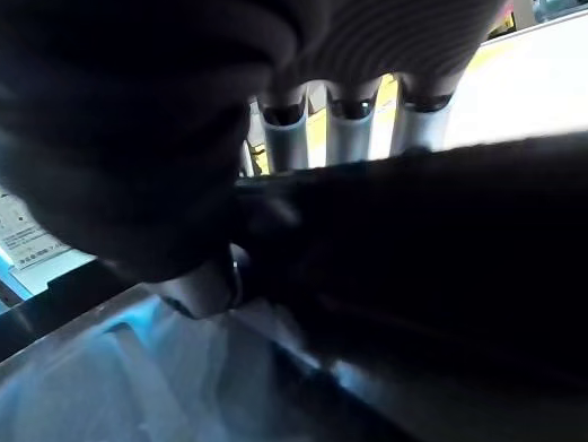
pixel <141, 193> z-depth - 0.063 m
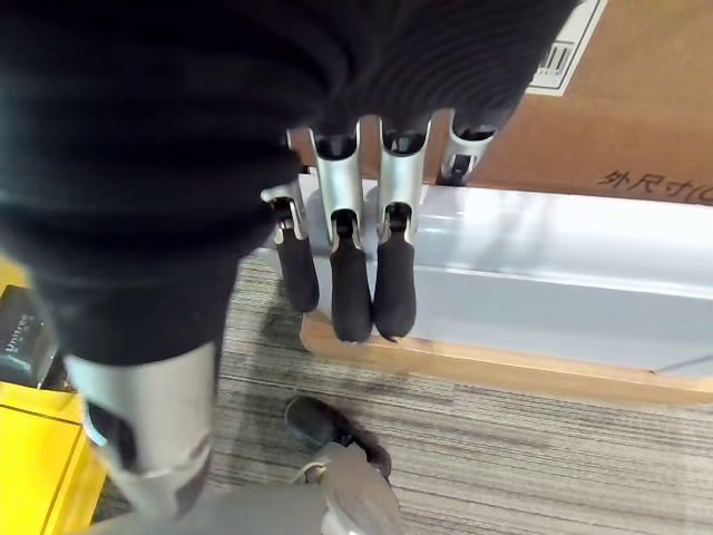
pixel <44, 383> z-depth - 0.416 m
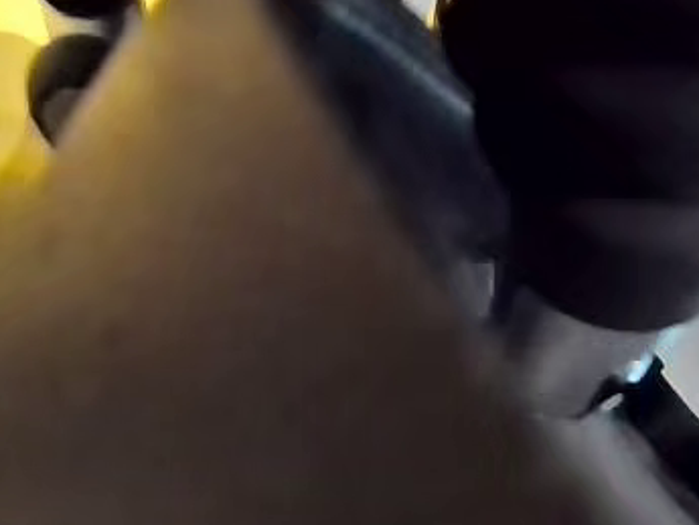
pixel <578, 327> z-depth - 0.065 m
